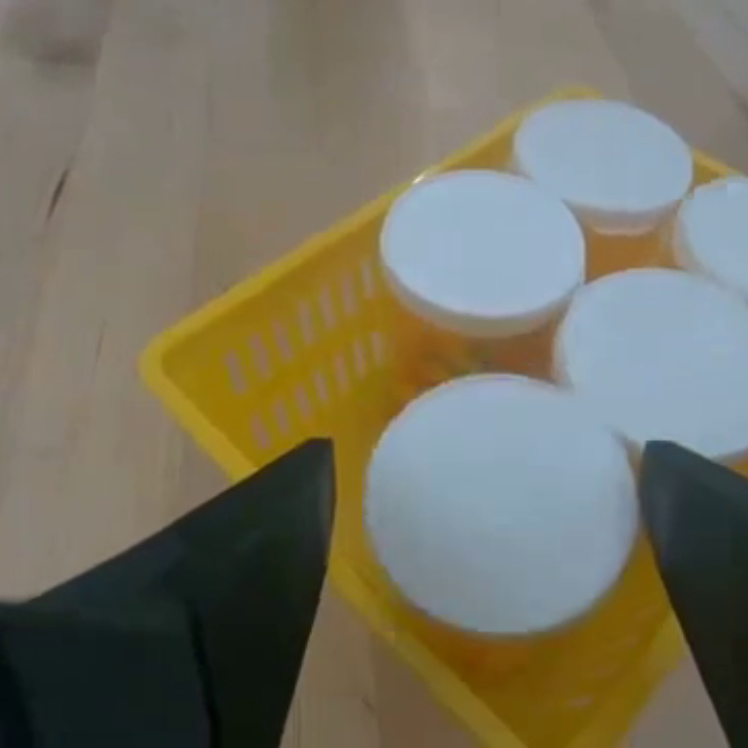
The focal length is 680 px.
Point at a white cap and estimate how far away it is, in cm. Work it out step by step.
Position in the image: (499, 491)
Endpoints: (405, 411), (595, 601)
Apparent size = √((595 − 405)² + (601 − 411)²) = 269 px
True size ≈ 4.5 cm
Distance = focal length × true size ÷ apparent size = 680 × 4.5 ÷ 269 = 11.4 cm
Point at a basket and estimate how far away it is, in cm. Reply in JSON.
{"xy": [269, 370], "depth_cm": 16.4}
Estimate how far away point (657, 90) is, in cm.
31.1
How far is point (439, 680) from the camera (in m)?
0.11
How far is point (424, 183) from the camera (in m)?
0.16
